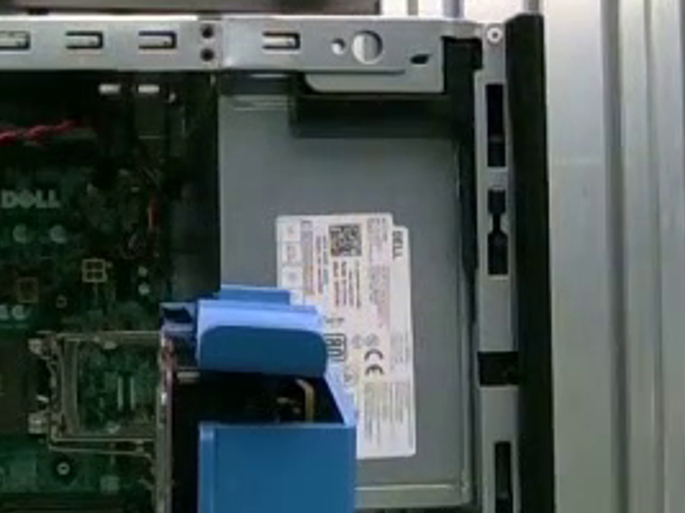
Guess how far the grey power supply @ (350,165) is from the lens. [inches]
Roughly 12.9 inches
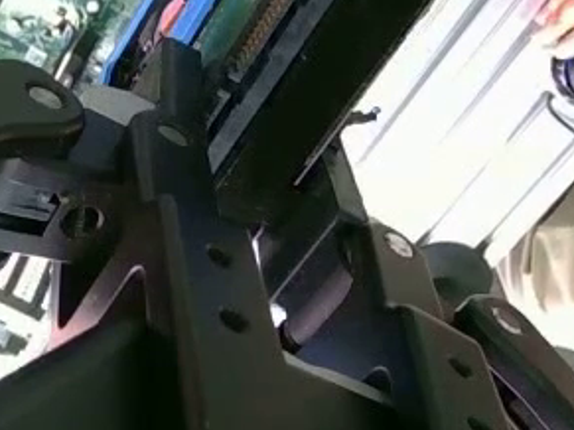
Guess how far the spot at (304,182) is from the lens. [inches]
Roughly 5.6 inches
